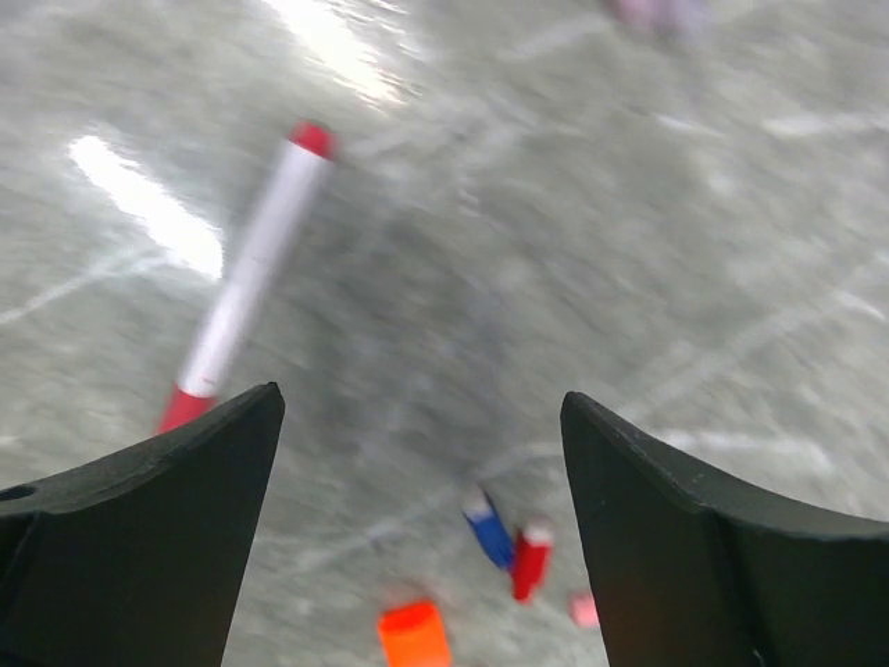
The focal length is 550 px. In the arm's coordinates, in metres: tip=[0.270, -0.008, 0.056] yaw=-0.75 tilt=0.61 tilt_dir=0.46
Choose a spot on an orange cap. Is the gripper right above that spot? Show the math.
Orange cap: pixel (411, 631)
Where the gripper would land: (394, 344)
Offset right in the image ≈ 0.003 m
Offset up in the image ≈ -0.127 m
Image right, in the arm's axes = (cos(yaw), sin(yaw)) = (cos(-0.75), sin(-0.75)) = (0.732, -0.682)
Image up, in the arm's axes = (-sin(yaw), cos(yaw)) = (0.682, 0.732)
Move = offset right * image right + offset up * image up = 0.003 * (0.732, -0.682) + (-0.127) * (0.682, 0.732) = (-0.084, -0.095) m
New position = tip + move = (0.270, -0.008) + (-0.084, -0.095) = (0.186, -0.103) m
Length of the move = sqrt((-0.084)^2 + (-0.095)^2) = 0.127 m
Lined up (within 0.02 m)? 0.127 >= 0.02, so no
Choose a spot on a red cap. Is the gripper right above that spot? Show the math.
Red cap: pixel (307, 135)
Where the gripper would land: (394, 344)
Offset right in the image ≈ -0.025 m
Offset up in the image ≈ 0.070 m
Image right, in the arm's axes = (cos(yaw), sin(yaw)) = (cos(-0.75), sin(-0.75)) = (0.732, -0.682)
Image up, in the arm's axes = (-sin(yaw), cos(yaw)) = (0.682, 0.732)
Move = offset right * image right + offset up * image up = -0.025 * (0.732, -0.682) + 0.070 * (0.682, 0.732) = (0.029, 0.068) m
New position = tip + move = (0.270, -0.008) + (0.029, 0.068) = (0.299, 0.060) m
Length of the move = sqrt(0.029^2 + 0.068^2) = 0.074 m
Lined up (within 0.02 m)? 0.074 >= 0.02, so no
